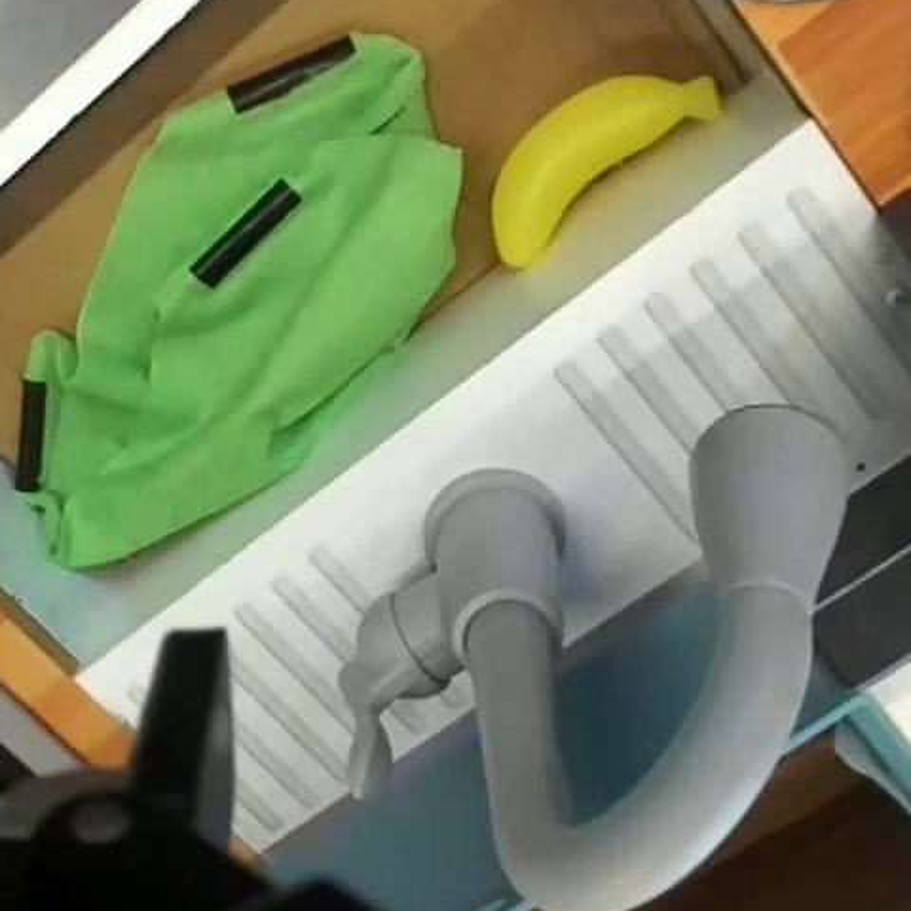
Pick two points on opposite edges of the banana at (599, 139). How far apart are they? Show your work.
Real size: about 8.1 cm
Opposite edges: (494, 224), (672, 82)
Size in pixels = sqrt((672 - 494)^2 + (224 - 82)^2) = 228 px
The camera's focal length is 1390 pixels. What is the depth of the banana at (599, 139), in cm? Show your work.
Distance from the camera = focal length * real size / size in pixels = 1390 * 8.1 / 228 = 49.4 cm
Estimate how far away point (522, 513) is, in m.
0.471
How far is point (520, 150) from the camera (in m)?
0.521
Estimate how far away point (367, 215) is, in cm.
50.0
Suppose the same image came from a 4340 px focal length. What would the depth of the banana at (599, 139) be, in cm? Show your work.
Distance from the camera = focal length * real size / size in pixels = 4340 * 8.1 / 228 = 154.2 cm
